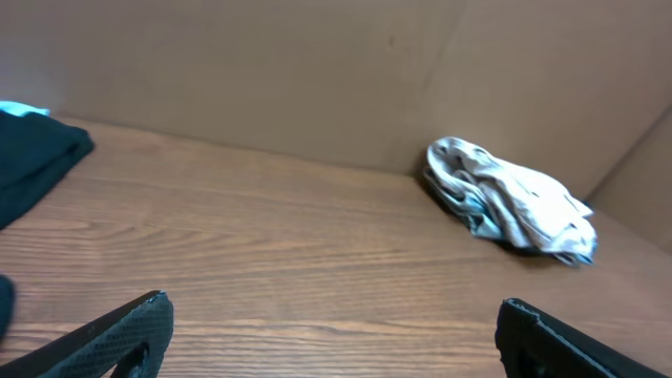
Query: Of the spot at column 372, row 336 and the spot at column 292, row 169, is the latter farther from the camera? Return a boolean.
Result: true
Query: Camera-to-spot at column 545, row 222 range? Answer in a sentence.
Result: That's 516 mm.
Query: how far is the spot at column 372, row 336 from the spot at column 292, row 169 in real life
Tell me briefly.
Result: Close to 336 mm.
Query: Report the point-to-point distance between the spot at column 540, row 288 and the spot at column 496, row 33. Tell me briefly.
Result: 430 mm
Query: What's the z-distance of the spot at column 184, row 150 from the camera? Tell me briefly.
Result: 534 mm or so.
